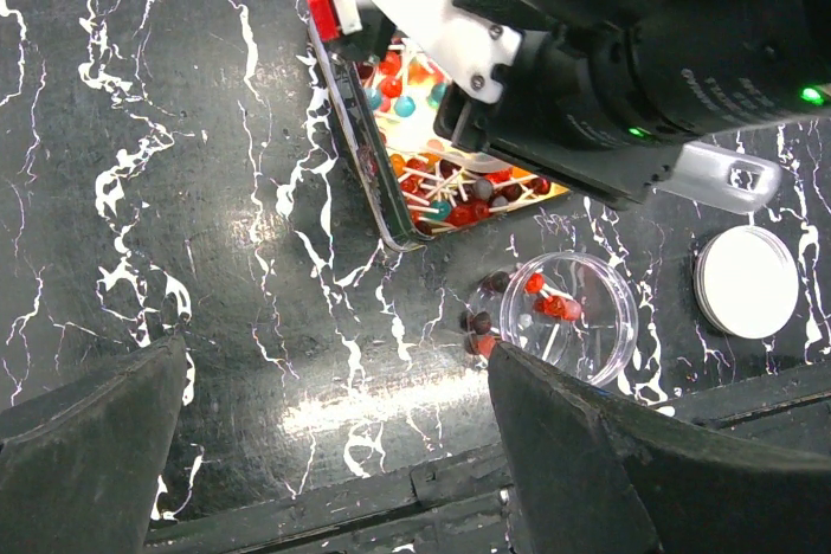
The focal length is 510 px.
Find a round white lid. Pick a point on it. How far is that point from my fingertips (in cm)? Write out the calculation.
Where the fingertips would meet: at (335, 350), depth: about 14.9 cm
Round white lid: at (748, 277), depth: about 38.7 cm
Ahead = object depth - fingertip depth = 38.7 - 14.9 = 23.8 cm
Right of the fingertips: about 31.3 cm
Down from the fingertips: about -2.6 cm
Straight-line distance = sqrt(ahead^2 + right^2 + down^2) = sqrt(23.8^2 + 31.3^2 + (-2.6)^2) = 39.4 cm
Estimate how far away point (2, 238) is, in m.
0.295
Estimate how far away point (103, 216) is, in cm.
30.6
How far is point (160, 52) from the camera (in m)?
0.317
